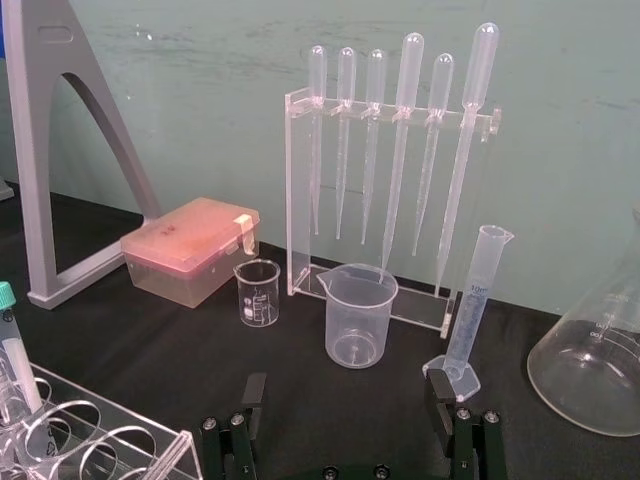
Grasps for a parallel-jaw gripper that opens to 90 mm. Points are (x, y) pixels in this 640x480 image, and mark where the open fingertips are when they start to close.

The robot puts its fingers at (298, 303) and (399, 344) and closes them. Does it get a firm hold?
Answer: Yes

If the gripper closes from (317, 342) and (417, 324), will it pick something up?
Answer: No

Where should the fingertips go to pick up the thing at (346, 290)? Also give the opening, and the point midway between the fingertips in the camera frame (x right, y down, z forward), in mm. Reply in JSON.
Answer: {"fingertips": [[302, 307], [406, 319]], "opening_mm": 83, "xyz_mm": [24, 54, 312]}

